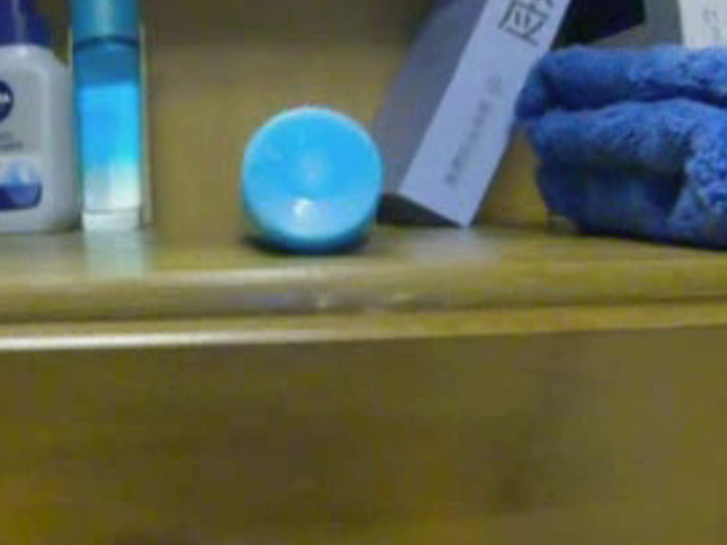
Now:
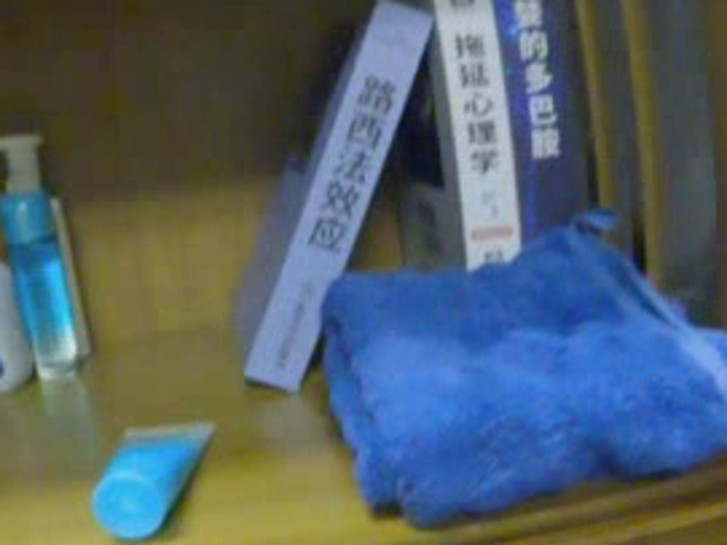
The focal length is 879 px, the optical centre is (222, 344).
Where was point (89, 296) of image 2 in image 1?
[160, 150]
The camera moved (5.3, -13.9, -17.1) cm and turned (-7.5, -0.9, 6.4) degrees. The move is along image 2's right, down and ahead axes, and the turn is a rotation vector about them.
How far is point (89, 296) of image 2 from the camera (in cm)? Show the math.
Same point in image 1: (160, 150)
Lens distortion: too large to triangulate
Depth ≈ 65.2 cm
